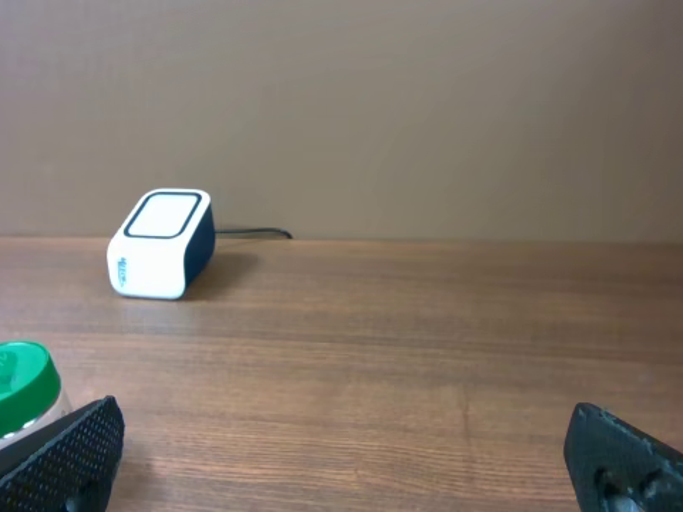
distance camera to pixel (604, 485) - 0.081 m
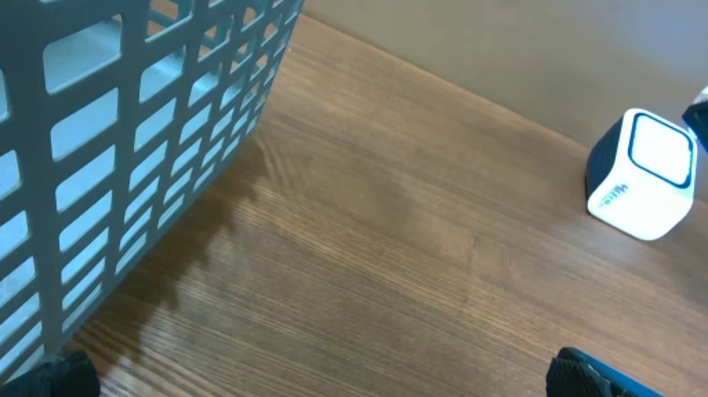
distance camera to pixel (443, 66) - 0.626 m
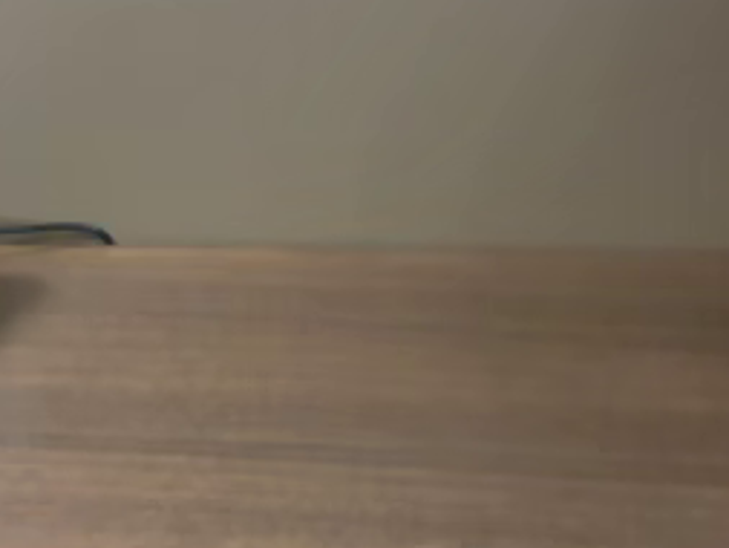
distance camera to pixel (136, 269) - 0.587 m
